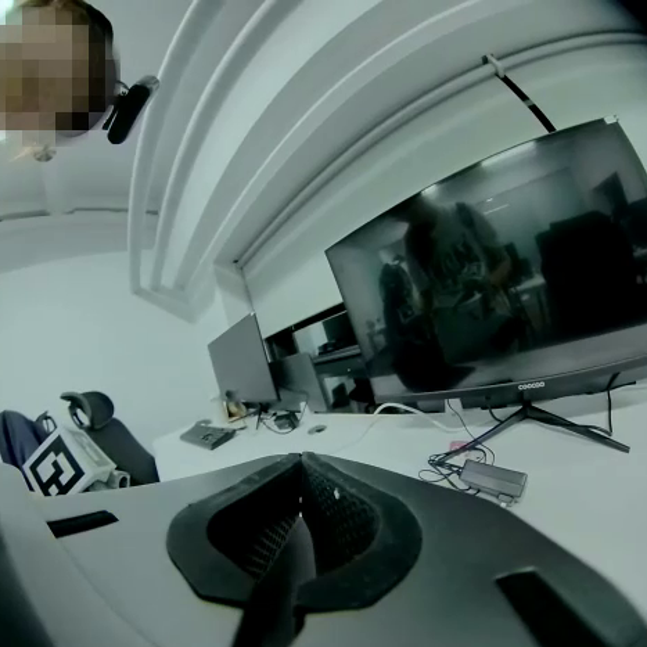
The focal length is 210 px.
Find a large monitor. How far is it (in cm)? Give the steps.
Location: (240, 360)
Endpoints: (230, 329), (251, 402)
Size in pixels = √((251 − 230)² + (402 − 329)²) = 76 px
Real size ≈ 35.3 cm
Distance from the camera = focal length × real size / size in pixels = 210 × 35.3 / 76 = 97.5 cm
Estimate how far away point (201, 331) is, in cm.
179.2
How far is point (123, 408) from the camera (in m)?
1.406
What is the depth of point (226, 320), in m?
1.351
